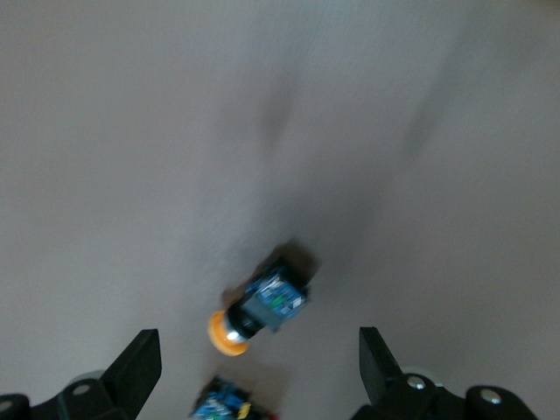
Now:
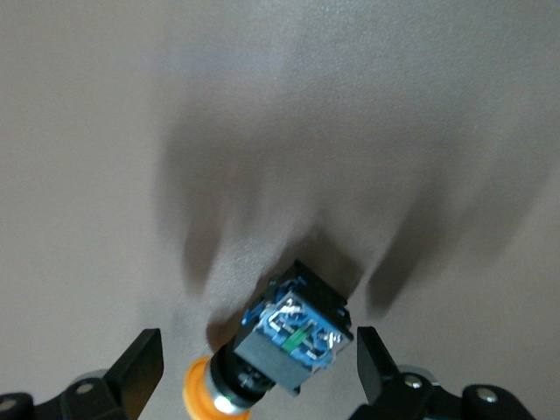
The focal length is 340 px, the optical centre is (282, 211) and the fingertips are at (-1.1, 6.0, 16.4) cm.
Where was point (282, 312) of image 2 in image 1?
[271, 286]
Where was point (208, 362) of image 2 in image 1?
[224, 313]
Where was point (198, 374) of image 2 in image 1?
[217, 319]
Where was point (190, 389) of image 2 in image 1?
[212, 328]
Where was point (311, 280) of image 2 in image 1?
[289, 268]
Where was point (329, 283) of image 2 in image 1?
[300, 269]
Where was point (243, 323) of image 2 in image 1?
[246, 292]
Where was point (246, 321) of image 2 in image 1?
[248, 290]
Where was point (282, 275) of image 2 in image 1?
[272, 264]
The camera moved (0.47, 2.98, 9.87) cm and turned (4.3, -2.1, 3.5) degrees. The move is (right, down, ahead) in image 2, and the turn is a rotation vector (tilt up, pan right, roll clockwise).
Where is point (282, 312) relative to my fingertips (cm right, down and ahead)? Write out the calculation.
Same point in image 1: (271, 286)
Lens distortion: small
With the camera's turn undone = (271, 286) rotated by (-4.3, 2.1, -3.5) degrees = (289, 313)
Parallax in x = 289 - 282 = 7 px, too small to triangulate
Depth by eye ≈ 13.3 cm
Right of the camera = (x - centre x) × depth / focal length = (282 - 282) × 13.3 / 340 = 0.0 cm
Down from the camera = (y - centre y) × depth / focal length = (312 - 211) × 13.3 / 340 = 4.0 cm
Offset = (right, down, depth) - fingertips = (0.0, 4.0, 13.3) - (-1.1, 6.0, 16.4) = (1.1, -2.0, -3.1) cm
Between the fingers? no
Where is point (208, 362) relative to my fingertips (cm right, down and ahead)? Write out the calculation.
Same point in image 1: (224, 313)
Lens distortion: small
With the camera's turn undone = (224, 313) rotated by (-4.3, 2.1, -3.5) degrees = (243, 344)
Parallax in x = 243 - 208 = 35 px
Pixels from centre = 243 - 282 = -39 px
Depth = (focal length × move right - pixels from centre × move ahead) / parallax = (340 × 0.47 - (-39) × 9.87) / 35 = (159.8 - (-384.93)) / 35 = 544.73 / 35 = 15.6 cm
Right of the camera = (x - centre x) × depth / focal length = (208 - 282) × 15.6 / 340 = -3.4 cm
Down from the camera = (y - centre y) × depth / focal length = (362 - 211) × 15.6 / 340 = 6.9 cm
Offset = (right, down, depth) - fingertips = (-3.4, 6.9, 15.6) - (-1.1, 6.0, 16.4) = (-2.3, 0.9, -0.8) cm
Between the fingers? maybe
